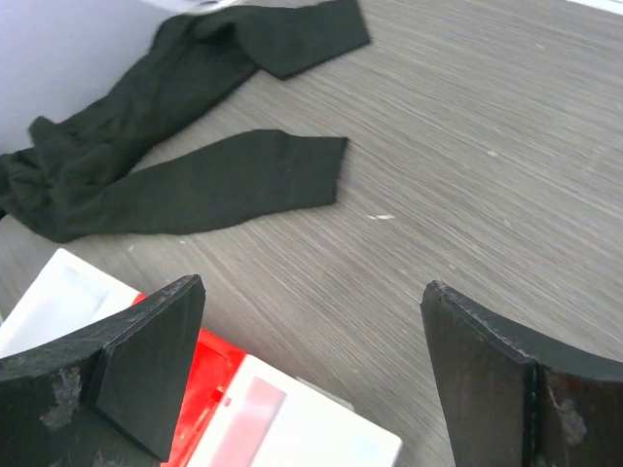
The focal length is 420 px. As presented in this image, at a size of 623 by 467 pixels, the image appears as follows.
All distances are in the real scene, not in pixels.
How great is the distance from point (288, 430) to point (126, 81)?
0.524 m

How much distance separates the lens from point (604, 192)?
1.159 ft

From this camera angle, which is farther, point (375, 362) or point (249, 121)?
point (249, 121)

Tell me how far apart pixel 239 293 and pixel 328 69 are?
0.299 meters

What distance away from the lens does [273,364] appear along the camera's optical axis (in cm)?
37.6

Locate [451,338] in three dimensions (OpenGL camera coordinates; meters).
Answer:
(0.040, -0.030, -0.119)

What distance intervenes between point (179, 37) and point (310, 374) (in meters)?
0.499

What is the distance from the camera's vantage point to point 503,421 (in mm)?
85

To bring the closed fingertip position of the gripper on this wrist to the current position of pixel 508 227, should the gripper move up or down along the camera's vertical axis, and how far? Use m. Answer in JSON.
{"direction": "up", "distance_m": 0.025}

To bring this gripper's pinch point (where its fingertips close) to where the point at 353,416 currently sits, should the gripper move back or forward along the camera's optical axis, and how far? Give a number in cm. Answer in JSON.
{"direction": "forward", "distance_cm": 11.4}

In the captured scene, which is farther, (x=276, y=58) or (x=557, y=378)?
(x=276, y=58)

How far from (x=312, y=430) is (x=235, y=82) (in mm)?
434

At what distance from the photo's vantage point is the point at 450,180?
0.404 m

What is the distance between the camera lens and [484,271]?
0.355 meters

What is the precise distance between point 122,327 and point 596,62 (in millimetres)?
494

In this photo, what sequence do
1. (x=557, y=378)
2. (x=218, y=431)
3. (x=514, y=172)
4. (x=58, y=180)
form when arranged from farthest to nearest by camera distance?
(x=58, y=180), (x=514, y=172), (x=218, y=431), (x=557, y=378)

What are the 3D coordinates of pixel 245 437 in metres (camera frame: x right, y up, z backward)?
(-0.050, -0.157, -0.321)

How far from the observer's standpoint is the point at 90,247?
1.686ft

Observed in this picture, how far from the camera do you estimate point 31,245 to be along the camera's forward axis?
21.56 inches

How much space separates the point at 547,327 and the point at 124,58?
0.690 meters

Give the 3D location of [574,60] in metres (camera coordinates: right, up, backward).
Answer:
(0.269, 0.176, -0.422)

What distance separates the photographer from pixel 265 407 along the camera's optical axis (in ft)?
1.099

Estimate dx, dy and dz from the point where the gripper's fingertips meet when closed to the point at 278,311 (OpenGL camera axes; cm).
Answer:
(-3.0, -5.4, -24.8)

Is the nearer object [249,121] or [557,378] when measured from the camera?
[557,378]

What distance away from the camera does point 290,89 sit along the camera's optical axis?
530mm

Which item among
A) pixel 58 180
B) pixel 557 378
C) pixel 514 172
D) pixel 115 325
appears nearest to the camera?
pixel 557 378

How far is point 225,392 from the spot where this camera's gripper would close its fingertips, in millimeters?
182
